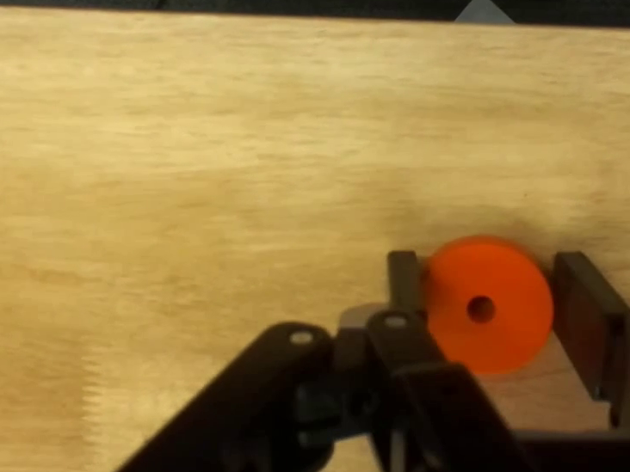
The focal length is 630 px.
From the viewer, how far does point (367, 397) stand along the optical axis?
12.0 cm

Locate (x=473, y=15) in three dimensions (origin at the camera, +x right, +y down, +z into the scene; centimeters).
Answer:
(22.2, -30.9, 85.9)

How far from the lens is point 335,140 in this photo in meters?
0.172

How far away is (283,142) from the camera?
175 millimetres

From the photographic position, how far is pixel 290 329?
120 millimetres

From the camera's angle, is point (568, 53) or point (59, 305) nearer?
point (568, 53)

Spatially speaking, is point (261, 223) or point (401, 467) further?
point (261, 223)

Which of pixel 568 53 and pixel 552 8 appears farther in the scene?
pixel 552 8

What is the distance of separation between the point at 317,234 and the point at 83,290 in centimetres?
7.2

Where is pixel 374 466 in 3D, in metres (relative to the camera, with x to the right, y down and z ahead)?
(0.018, 0.068, 0.187)

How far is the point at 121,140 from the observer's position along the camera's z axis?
7.19 inches

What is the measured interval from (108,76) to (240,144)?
0.042 meters

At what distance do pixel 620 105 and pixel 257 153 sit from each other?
0.321 feet

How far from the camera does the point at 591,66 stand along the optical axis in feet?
0.515

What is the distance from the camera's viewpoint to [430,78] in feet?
0.540

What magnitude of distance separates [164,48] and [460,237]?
0.315 feet

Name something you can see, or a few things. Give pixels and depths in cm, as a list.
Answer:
- orange disc (507, 301): 16.0 cm
- wooden table (75, 121): 18.4 cm

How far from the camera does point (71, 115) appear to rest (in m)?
0.184
